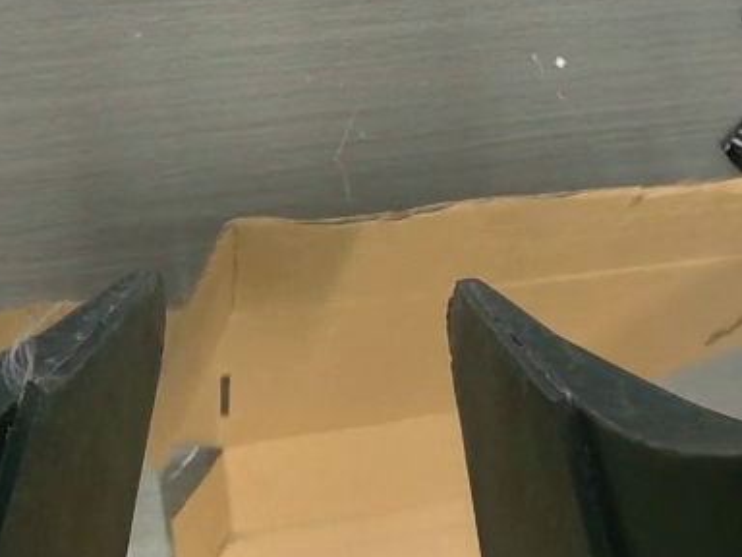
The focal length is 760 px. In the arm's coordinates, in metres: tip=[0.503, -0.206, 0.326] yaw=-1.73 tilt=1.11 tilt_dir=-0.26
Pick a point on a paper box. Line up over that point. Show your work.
Paper box: pixel (323, 534)
Spot straight below the gripper: (239, 312)
Error right in the picture ≈ 0.072 m
Error up in the picture ≈ -0.109 m
Picture right, in the arm's axes = (cos(yaw), sin(yaw)) = (cos(-1.73), sin(-1.73)) = (-0.159, -0.987)
Picture up, in the arm's axes = (-sin(yaw), cos(yaw)) = (0.987, -0.159)
Move = error right × picture right + error up × picture up = 0.072 × (-0.159, -0.987) + (-0.109) × (0.987, -0.159) = (-0.119, -0.054) m
New position = tip + move = (0.503, -0.206) + (-0.119, -0.054) = (0.384, -0.260) m
Distance to move = √((-0.119)² + (-0.054)²) = 0.131 m
Already lined up (within 0.02 m)? 0.131 ≥ 0.02, so no
